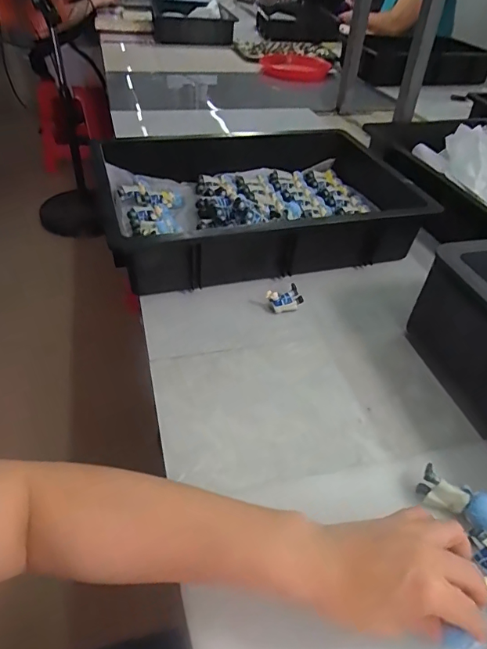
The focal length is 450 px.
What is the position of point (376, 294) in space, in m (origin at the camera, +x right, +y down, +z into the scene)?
(0.188, -0.043, 0.632)

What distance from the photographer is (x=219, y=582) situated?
0.280m

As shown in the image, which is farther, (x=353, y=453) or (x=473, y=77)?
(x=473, y=77)

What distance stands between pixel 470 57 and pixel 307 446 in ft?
5.406

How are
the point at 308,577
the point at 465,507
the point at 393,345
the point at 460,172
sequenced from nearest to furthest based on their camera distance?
the point at 308,577
the point at 465,507
the point at 393,345
the point at 460,172

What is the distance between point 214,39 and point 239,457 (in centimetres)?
211.1

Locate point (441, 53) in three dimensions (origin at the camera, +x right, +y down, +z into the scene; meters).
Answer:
(0.663, -0.909, 1.497)

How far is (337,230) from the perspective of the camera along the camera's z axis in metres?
0.580

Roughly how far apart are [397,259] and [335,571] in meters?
0.521

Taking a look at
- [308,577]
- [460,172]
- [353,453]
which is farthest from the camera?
[460,172]

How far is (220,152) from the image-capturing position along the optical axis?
795mm

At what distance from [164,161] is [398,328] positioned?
47.4 centimetres

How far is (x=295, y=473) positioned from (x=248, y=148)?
2.026 ft

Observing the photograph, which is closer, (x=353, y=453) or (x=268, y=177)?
(x=353, y=453)

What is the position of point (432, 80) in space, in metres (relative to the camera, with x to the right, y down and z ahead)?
(0.656, -0.846, 1.549)

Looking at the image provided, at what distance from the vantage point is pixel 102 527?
0.895 feet

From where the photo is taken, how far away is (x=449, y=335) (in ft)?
1.581

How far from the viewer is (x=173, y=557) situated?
27.7cm

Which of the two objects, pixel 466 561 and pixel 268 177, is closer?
pixel 466 561

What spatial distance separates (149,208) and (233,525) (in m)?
0.528

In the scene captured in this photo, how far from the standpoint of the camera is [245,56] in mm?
1741

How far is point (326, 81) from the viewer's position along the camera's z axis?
1.658 m

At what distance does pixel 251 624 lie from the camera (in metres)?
0.298
